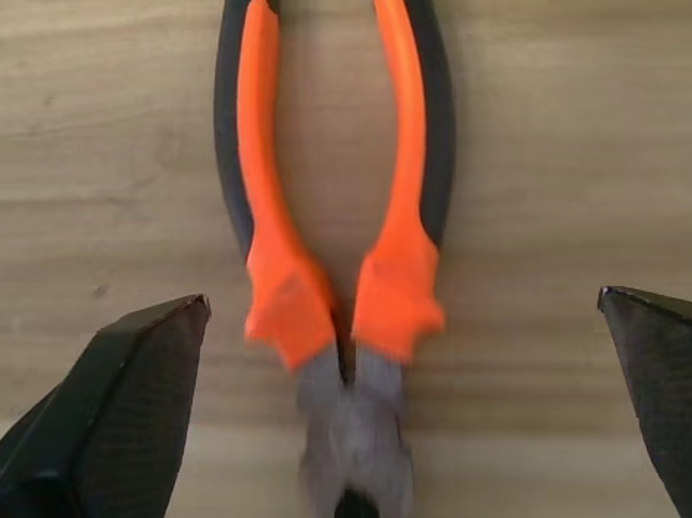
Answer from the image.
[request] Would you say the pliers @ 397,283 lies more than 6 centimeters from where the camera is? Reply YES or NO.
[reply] YES
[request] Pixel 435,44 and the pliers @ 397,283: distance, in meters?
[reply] 0.055 meters
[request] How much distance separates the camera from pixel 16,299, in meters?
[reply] 0.148 meters
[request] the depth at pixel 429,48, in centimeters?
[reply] 13.0 centimeters
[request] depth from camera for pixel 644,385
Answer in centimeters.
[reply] 8.9 centimeters
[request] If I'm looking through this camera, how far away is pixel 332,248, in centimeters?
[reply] 13.8 centimeters
